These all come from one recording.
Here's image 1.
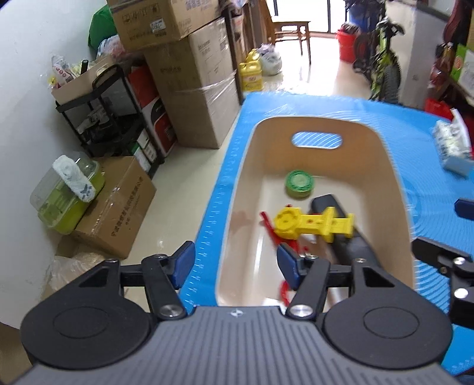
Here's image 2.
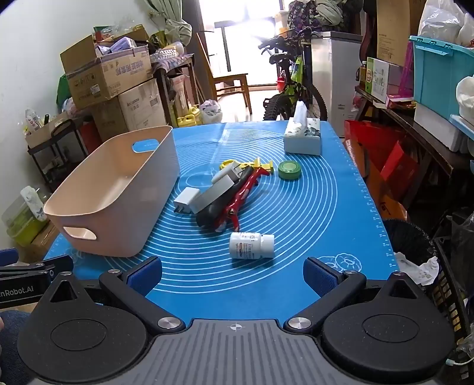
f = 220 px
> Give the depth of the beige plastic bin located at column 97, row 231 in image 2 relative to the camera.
11 in
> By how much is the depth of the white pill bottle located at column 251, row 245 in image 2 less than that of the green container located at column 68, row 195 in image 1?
15 in
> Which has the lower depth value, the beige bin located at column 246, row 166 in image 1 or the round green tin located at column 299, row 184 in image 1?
The beige bin
